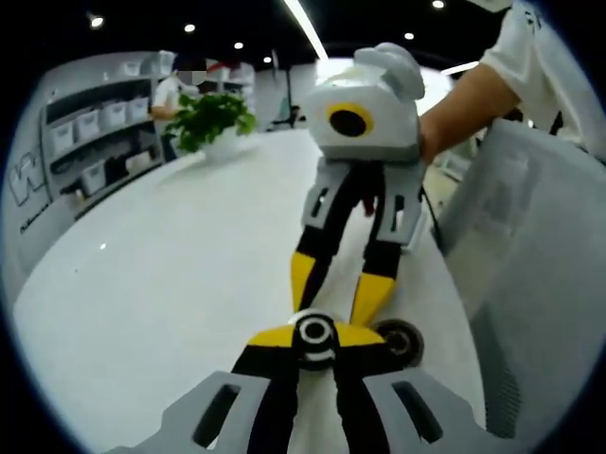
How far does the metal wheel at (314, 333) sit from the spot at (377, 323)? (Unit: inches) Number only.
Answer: 1.8
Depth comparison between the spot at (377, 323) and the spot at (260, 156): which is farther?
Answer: spot at (260, 156)
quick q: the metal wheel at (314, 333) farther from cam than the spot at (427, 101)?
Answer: no
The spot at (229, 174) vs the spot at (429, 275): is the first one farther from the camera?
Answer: yes
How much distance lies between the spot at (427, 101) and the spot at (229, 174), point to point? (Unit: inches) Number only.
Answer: 201.1
